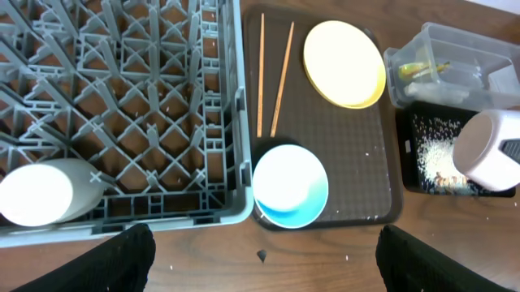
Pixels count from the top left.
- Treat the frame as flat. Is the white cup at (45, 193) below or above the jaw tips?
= above
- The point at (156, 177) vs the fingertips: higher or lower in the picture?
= higher
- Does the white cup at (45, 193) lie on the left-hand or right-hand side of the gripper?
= left
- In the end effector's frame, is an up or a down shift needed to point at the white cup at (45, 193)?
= down
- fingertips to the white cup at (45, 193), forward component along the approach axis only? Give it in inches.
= 4.9
